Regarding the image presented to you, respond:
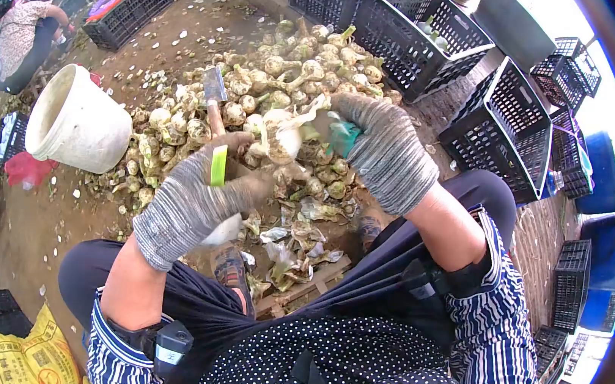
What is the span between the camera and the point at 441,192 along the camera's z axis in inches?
7.14

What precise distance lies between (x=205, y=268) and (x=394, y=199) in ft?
1.895

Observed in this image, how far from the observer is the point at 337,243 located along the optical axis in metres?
0.647

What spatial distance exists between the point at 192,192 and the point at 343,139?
0.128 metres

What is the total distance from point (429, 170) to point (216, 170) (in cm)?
17.1

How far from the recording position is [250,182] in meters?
0.184

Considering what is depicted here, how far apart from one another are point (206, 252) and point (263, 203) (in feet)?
0.683

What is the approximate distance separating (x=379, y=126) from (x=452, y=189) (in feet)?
0.626

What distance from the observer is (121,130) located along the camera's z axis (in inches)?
21.30

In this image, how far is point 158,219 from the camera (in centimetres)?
15.6

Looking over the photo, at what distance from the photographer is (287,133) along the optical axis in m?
0.201

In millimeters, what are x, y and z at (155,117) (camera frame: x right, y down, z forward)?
(-374, -197, 474)

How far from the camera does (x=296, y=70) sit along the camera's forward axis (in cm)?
52.4

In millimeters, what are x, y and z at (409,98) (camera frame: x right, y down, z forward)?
(308, -278, 606)

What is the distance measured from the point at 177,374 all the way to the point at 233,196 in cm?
28.1

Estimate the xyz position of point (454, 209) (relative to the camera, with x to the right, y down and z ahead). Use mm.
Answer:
(130, 13, 176)

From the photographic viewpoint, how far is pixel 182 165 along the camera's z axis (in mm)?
181

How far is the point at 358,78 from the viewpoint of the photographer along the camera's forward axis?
0.513 metres
